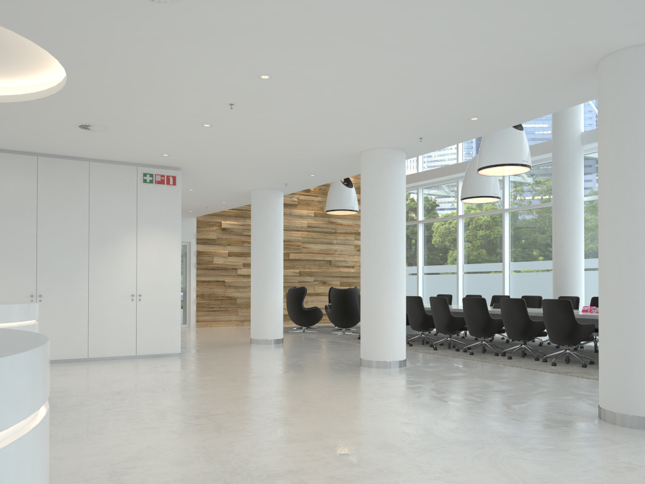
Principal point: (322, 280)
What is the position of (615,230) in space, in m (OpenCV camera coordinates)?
(2.43, -0.42, 4.64)

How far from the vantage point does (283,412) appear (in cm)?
506

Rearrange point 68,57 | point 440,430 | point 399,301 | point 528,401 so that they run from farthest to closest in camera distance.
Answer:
point 399,301, point 528,401, point 68,57, point 440,430

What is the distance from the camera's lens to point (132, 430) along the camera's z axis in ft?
14.5

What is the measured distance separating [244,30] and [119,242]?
17.4ft

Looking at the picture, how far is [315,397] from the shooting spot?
576cm

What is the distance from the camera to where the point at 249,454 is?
378 cm

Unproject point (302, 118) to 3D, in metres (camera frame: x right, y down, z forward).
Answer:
(-0.23, -1.89, 6.50)

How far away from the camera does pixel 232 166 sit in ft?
29.9

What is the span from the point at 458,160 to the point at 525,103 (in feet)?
33.8

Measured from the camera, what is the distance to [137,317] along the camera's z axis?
8854 mm

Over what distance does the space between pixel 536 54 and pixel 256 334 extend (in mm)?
7713

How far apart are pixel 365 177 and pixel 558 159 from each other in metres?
6.58

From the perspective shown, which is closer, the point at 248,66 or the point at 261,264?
the point at 248,66

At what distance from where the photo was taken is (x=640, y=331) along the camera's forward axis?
4.49 m

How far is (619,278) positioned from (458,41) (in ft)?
7.67

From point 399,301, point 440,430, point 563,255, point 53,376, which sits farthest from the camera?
point 563,255

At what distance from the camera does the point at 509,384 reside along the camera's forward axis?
6568 millimetres

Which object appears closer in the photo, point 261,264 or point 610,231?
point 610,231

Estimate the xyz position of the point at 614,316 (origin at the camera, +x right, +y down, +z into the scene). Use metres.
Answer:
(2.43, 0.30, 4.64)

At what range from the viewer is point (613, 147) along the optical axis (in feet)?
15.3

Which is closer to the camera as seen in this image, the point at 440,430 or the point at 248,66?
the point at 440,430

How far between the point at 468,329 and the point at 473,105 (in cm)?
446
